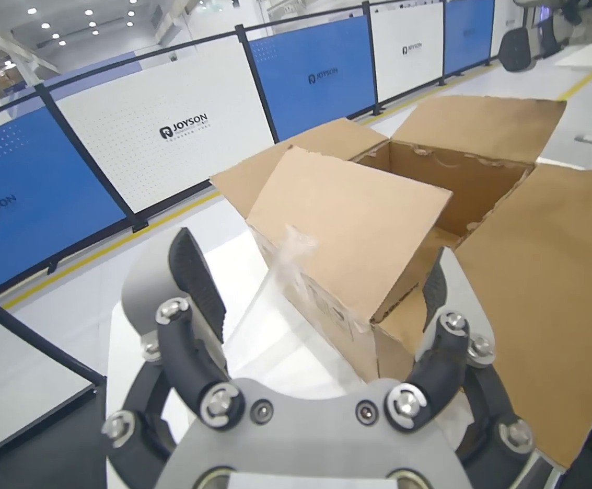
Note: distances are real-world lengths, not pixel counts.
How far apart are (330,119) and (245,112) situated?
1004mm

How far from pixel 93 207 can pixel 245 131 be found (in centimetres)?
141.9

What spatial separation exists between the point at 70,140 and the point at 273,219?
2261 millimetres

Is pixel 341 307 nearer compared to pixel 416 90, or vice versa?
pixel 341 307

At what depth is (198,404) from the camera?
6.8cm

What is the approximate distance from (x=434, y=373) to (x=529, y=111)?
437mm

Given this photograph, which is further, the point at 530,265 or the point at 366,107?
the point at 366,107

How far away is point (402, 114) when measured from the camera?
9.332 ft

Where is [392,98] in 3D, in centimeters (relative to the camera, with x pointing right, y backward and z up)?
(125.9, -308.8, 192.1)

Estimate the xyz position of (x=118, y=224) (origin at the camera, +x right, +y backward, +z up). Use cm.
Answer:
(-150.1, -216.4, 17.2)

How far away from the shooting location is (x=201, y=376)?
7.2 cm

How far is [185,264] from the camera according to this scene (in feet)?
0.340

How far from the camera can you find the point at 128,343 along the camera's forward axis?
0.458 m

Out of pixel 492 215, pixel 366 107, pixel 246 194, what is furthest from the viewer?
pixel 366 107

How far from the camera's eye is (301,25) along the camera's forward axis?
2285 mm

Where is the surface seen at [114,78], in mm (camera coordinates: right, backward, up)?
(-1297, -1740, 1176)

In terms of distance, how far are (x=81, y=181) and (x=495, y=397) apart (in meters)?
2.543

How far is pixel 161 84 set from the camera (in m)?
1.891

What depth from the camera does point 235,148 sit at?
239.6 centimetres

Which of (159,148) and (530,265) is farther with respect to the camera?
(159,148)

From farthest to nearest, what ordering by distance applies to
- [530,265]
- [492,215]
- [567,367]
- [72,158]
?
1. [72,158]
2. [492,215]
3. [530,265]
4. [567,367]

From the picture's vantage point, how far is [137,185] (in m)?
2.118

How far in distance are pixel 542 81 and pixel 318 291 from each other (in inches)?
176.77
